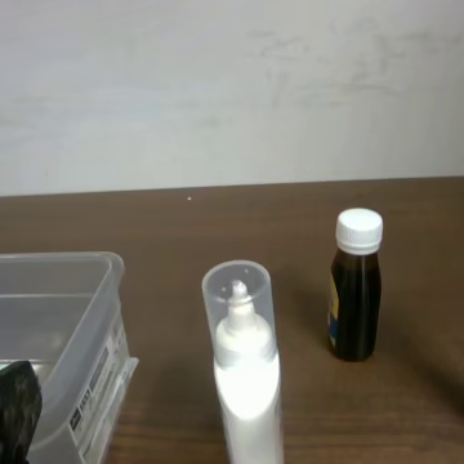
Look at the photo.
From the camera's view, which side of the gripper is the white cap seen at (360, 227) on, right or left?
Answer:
right
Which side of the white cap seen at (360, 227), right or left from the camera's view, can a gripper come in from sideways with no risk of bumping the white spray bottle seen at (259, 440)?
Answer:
right
